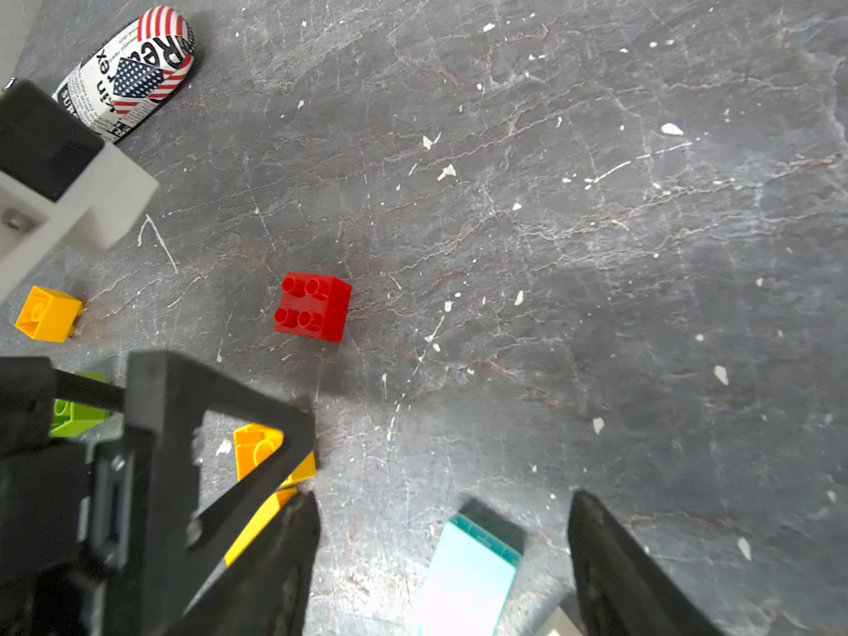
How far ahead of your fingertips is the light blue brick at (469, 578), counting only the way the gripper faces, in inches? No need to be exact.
1 in

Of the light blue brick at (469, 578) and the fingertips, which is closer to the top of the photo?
The fingertips

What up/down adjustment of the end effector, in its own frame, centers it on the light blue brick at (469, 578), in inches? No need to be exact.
Down 3 in

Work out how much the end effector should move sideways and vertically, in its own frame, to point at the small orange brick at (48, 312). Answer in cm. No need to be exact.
Left 30 cm and down 6 cm

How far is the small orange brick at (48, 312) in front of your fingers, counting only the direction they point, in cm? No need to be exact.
18 cm

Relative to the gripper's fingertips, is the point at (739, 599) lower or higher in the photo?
Lower

